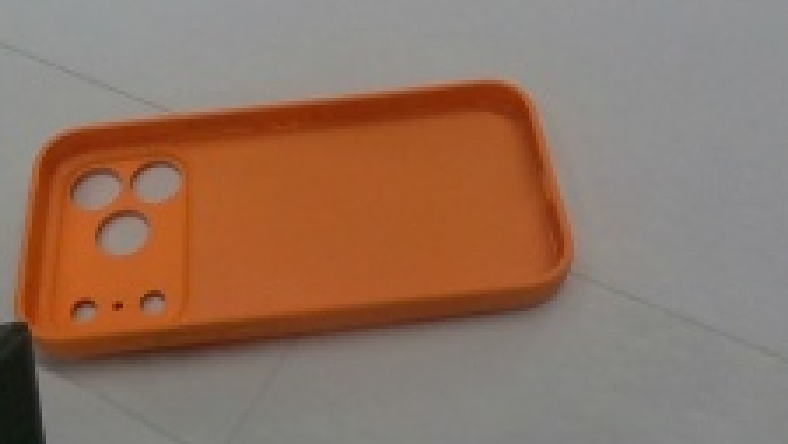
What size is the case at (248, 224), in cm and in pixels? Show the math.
Physical span ≈ 15.9 cm
Endpoints: (27, 249), (559, 189)
Apparent span = √((559 - 27)² + (249 - 189)²) = 535 px
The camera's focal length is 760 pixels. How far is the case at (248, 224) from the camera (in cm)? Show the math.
Distance = focal length × physical span / apparent span = 760 × 15.9 / 535 = 22.6 cm
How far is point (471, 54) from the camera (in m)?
0.255
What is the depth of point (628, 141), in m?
0.232
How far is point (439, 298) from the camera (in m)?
0.204
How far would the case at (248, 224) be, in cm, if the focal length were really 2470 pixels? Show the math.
Distance = focal length × physical span / apparent span = 2470 × 15.9 / 535 = 73.4 cm
